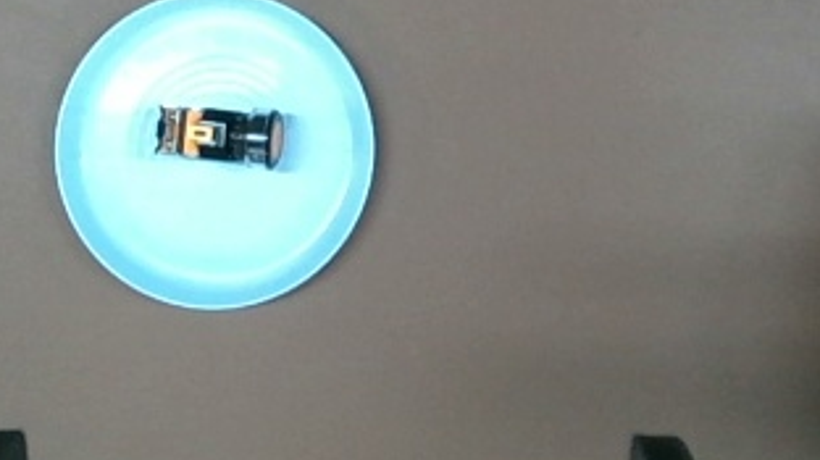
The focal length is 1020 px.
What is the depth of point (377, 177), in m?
0.608
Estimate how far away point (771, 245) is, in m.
0.606
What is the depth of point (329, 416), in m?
0.601
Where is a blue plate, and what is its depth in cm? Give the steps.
Pixel: (135, 214)
Opposite edges: (56, 149), (374, 149)
Span in pixels = 374 − 56 = 318 px
Real span ≈ 18.7 cm
Depth = focal length × real span / span in pixels = 1020 × 18.7 / 318 = 60.0 cm
